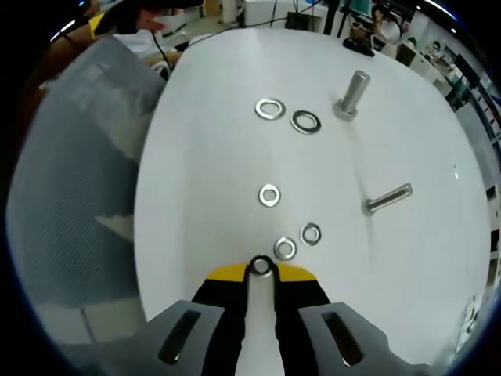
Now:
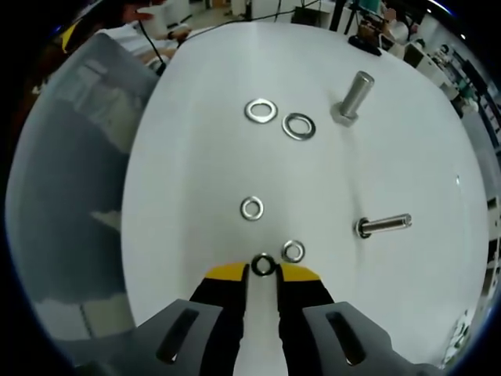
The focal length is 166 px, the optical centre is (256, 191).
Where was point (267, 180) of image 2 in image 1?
[280, 170]
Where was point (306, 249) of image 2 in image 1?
[320, 232]
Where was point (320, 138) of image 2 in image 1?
[325, 131]
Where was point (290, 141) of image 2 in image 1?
[298, 135]
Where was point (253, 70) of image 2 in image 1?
[258, 73]
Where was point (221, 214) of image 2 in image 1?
[239, 203]
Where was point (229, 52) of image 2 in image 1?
[233, 56]
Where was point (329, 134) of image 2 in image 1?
[333, 128]
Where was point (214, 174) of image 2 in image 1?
[230, 166]
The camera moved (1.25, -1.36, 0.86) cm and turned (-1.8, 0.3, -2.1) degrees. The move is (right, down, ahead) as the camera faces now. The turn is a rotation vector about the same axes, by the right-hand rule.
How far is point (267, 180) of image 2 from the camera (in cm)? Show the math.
In image 1: (280, 170)
Lens distortion: small
Without the rotation = (280, 170) rotated by (1.8, -0.3, 2.1) degrees = (280, 166)
Parallax in y = 166 - 180 = -14 px
Pixels from centre = 166 - 191 = -25 px
Depth = (focal length * move down - pixels from centre * move ahead) / parallax = (166 * (-1.36) - (-25) * 0.86) / (-14) = (-225.76 - (-21.5)) / (-14) = -204.26 / (-14) = 14.6 cm
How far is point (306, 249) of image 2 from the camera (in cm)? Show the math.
In image 1: (320, 232)
Lens distortion: too large to triangulate
Depth ≈ 12.3 cm
